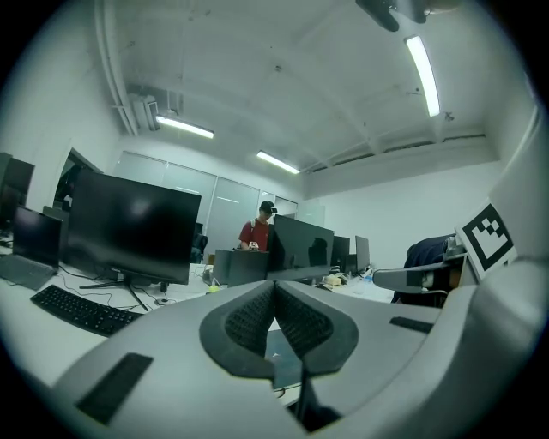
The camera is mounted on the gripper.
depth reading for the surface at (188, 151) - 2.80m.
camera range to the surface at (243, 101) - 2.29m.
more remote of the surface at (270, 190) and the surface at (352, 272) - The surface at (270, 190).
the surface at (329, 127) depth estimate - 2.75m.
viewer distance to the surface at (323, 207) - 4.17m.
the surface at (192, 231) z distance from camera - 0.47m.
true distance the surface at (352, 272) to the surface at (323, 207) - 3.02m.
